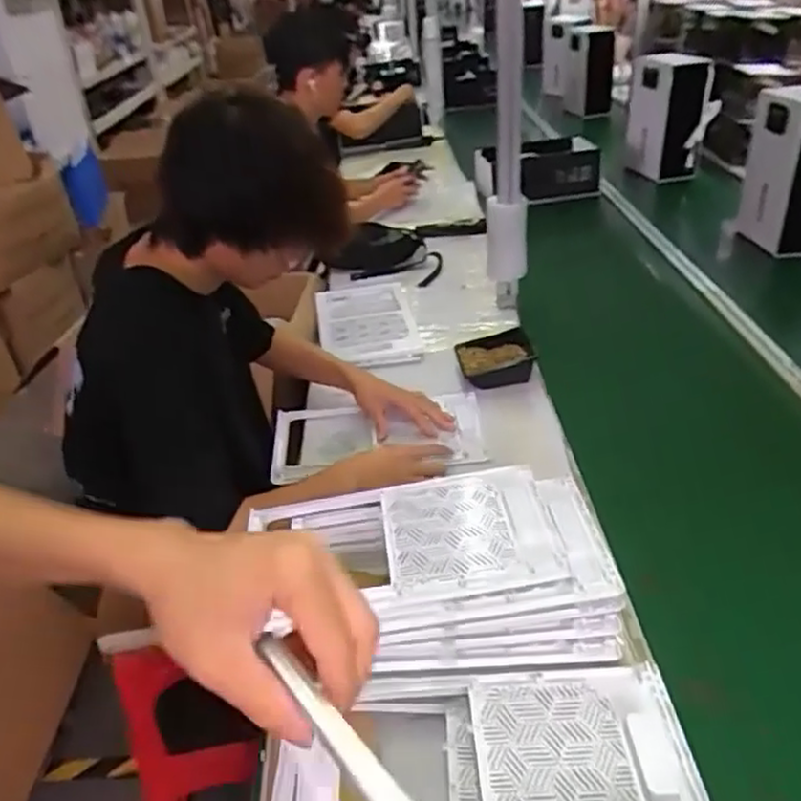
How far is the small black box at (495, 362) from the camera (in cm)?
134.1
